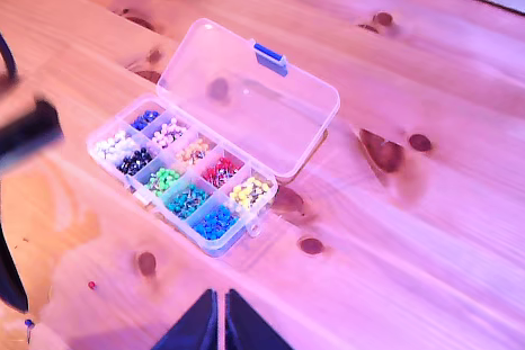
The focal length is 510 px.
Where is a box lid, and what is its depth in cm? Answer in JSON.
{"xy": [268, 106], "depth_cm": 37.7}
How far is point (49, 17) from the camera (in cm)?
46.1
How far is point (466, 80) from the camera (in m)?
0.37
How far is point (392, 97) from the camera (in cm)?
37.1
